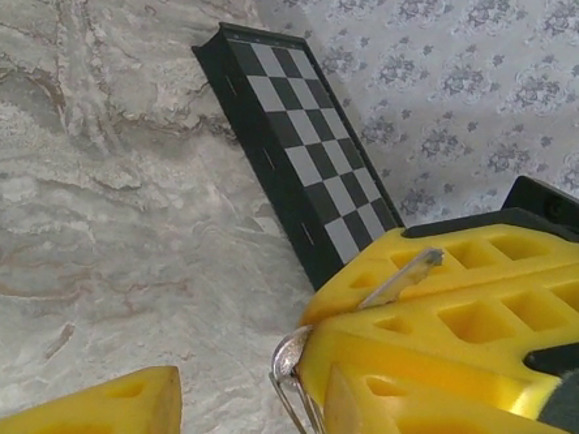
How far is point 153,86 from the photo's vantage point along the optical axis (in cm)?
42.8

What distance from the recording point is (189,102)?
46.0 centimetres

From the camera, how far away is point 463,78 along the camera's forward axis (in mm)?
670

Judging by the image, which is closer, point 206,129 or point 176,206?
point 176,206

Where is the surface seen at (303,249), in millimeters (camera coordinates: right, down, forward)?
(12, 30, 484)

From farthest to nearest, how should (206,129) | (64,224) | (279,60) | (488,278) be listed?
(279,60)
(206,129)
(64,224)
(488,278)

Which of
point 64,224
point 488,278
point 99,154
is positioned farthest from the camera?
point 99,154

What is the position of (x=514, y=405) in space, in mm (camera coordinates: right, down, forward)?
(35, 29, 82)

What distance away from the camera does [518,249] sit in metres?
0.117

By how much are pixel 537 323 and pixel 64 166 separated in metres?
0.298

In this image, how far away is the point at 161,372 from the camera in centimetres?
8.5

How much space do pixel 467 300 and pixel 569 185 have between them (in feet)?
2.056

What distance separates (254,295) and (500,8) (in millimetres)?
479

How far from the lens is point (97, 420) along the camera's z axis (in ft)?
0.226

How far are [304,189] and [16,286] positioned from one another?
270mm

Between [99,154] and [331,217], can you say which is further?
[331,217]

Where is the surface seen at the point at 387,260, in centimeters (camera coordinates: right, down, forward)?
(2.1, 0.9, 11.1)

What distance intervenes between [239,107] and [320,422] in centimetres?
41.5

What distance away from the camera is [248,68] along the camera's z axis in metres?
0.488

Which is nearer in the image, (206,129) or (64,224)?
(64,224)

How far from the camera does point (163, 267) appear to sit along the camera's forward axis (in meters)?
0.352

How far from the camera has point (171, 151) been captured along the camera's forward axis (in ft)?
1.347

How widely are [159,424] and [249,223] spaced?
38.0cm
